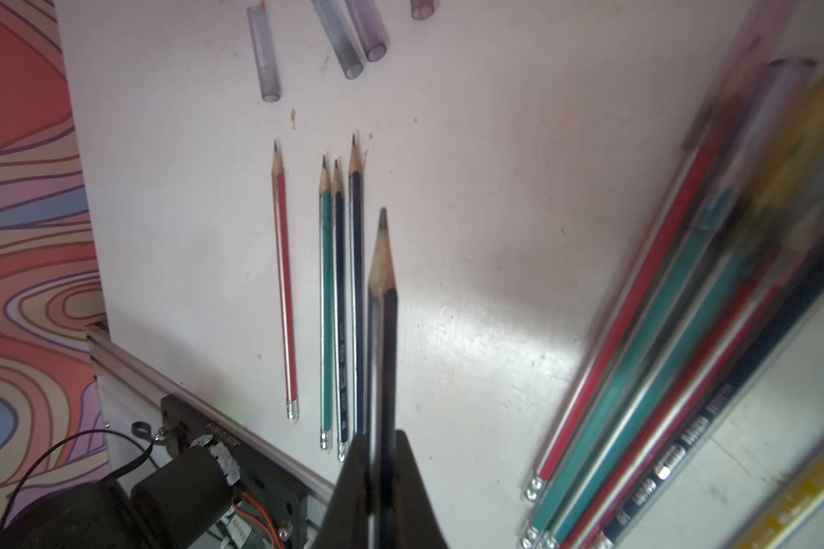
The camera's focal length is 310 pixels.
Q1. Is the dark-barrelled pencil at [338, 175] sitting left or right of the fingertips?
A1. left

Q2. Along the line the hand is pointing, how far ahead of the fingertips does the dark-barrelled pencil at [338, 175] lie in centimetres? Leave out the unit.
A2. 12.2

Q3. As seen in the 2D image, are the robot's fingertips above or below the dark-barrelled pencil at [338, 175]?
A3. below

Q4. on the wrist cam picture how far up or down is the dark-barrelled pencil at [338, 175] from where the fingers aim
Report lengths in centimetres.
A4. up 5.5

